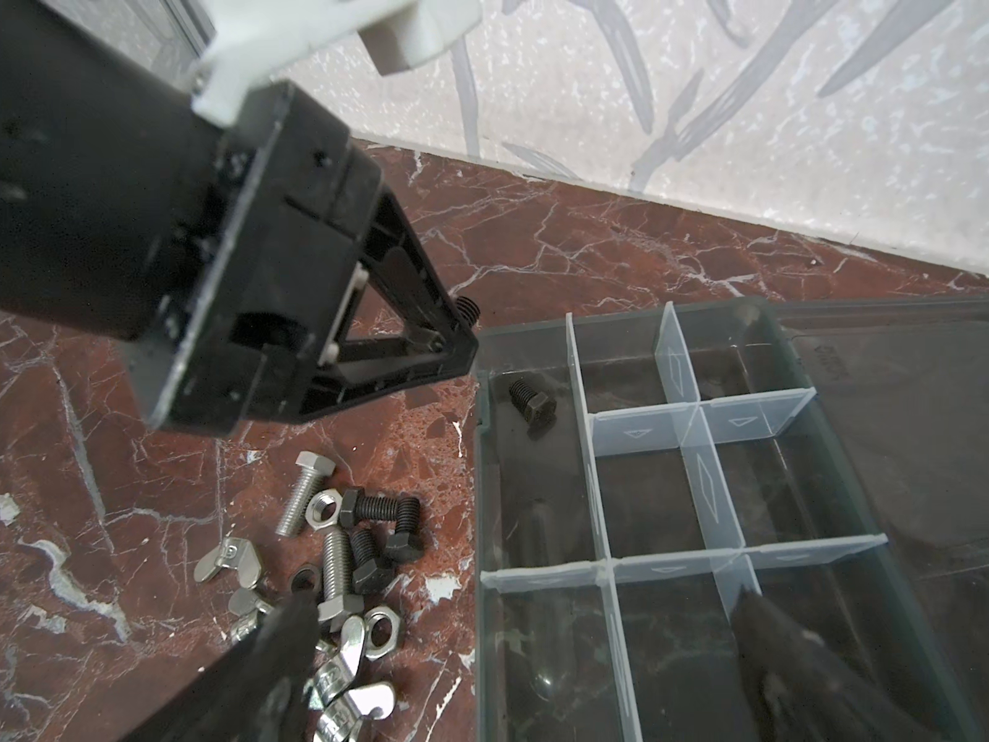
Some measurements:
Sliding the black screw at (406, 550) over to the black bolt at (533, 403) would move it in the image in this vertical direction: up.
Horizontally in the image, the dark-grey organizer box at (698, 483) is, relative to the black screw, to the right.
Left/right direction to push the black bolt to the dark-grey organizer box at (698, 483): right.
